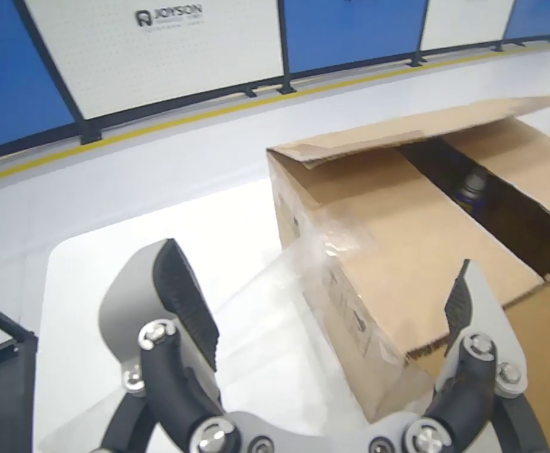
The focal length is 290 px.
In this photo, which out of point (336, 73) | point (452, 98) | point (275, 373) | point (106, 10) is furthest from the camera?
point (336, 73)

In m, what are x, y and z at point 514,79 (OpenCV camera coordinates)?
(2.208, -1.401, 2.366)

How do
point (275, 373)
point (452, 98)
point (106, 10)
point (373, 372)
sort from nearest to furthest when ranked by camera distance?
1. point (373, 372)
2. point (275, 373)
3. point (106, 10)
4. point (452, 98)

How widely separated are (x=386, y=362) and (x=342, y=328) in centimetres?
6.6

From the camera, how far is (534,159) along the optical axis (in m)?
0.253

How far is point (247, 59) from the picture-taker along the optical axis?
2.245m

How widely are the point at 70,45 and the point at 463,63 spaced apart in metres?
3.277

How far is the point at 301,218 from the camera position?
0.231 meters

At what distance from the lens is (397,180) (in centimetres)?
23.6

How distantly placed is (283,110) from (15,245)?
1734 mm

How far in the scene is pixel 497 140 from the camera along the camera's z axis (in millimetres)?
287

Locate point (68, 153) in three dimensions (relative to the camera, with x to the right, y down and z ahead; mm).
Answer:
(-1275, -448, 1974)

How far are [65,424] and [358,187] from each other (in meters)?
0.353

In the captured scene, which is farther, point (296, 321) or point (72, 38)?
point (72, 38)

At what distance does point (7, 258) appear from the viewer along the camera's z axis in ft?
4.381

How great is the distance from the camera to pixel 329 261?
193mm

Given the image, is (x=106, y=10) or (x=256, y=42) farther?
(x=256, y=42)

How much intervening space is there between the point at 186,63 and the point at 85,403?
89.69 inches

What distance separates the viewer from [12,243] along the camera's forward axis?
1.407 m

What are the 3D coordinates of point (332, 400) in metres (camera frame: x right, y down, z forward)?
(0.055, 0.172, 0.264)

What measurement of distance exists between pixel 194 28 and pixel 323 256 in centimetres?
231.1

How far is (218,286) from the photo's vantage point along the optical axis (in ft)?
1.250

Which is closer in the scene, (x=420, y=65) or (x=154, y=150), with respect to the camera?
(x=154, y=150)
